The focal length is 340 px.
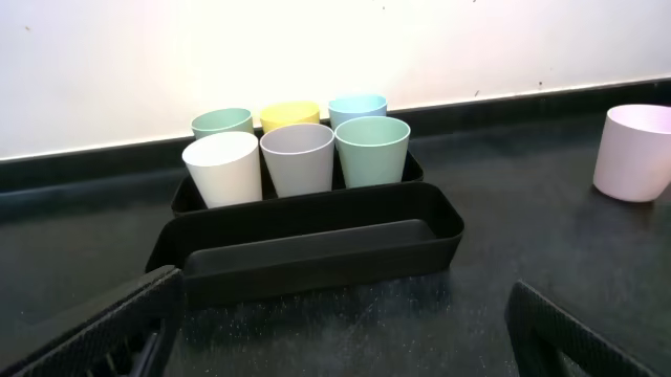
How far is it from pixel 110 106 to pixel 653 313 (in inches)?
23.66

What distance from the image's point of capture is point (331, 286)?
0.280 meters

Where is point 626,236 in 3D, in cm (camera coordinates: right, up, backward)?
(27.2, -4.3, -30.7)

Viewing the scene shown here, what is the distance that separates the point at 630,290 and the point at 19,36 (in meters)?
0.670

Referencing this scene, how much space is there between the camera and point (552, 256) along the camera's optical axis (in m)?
0.294

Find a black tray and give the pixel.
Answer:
(316,251)

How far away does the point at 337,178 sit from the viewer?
0.385 meters

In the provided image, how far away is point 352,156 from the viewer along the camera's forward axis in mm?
328

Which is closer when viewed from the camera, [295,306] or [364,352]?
[364,352]

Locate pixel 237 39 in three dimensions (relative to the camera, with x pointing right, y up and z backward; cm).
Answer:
(-11.4, 19.0, -42.6)

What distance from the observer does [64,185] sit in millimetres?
489

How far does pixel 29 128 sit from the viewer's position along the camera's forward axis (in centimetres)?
45.7

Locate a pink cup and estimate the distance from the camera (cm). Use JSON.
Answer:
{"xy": [634, 152], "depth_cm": 32.0}

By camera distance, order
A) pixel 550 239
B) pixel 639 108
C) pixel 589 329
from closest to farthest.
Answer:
1. pixel 589 329
2. pixel 550 239
3. pixel 639 108

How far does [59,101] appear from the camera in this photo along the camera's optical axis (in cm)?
44.4

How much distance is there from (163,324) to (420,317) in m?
0.209

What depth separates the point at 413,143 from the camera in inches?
19.87

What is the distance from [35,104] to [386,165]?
1.525 ft
